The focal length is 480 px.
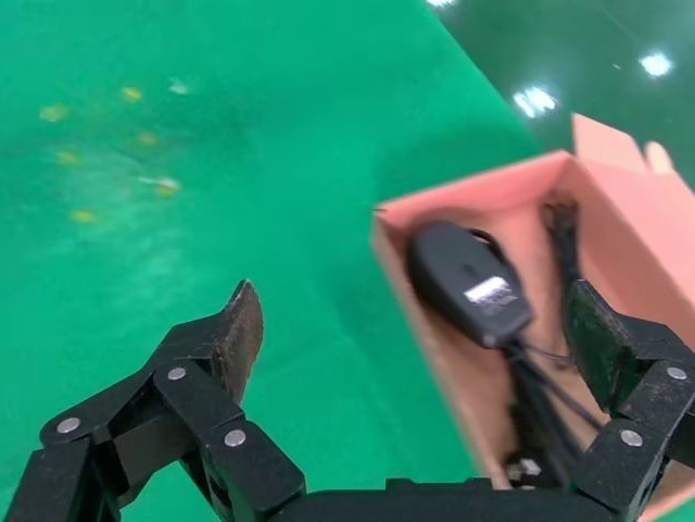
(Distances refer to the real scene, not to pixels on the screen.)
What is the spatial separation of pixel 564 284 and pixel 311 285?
20.7 cm

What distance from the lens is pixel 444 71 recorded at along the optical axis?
1.728ft

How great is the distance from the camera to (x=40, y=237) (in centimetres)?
36.6

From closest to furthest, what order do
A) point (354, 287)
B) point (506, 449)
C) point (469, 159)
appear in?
1. point (506, 449)
2. point (354, 287)
3. point (469, 159)

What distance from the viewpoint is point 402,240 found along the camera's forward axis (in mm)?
370

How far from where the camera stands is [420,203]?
0.35 metres

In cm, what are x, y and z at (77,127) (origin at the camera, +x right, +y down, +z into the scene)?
(-23.3, -11.6, 42.7)

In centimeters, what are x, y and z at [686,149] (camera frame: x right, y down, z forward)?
(107.8, -35.5, 142.6)

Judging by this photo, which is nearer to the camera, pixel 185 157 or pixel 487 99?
pixel 185 157

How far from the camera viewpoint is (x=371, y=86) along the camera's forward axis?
0.50 meters

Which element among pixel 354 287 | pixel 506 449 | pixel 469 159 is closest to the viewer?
pixel 506 449

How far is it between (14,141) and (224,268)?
0.22 meters

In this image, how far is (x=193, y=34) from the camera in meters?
0.51

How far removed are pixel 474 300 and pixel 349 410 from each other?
112 mm

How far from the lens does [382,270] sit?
37.9 cm

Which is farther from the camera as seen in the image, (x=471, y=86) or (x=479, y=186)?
(x=471, y=86)

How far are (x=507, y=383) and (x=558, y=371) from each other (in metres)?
0.04

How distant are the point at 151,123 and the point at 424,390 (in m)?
0.33

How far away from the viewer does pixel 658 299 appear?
33.8 centimetres

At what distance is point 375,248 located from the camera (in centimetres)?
37.7

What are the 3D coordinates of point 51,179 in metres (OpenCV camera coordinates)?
(-0.237, -0.065, 0.395)

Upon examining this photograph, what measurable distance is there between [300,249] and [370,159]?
0.12 m
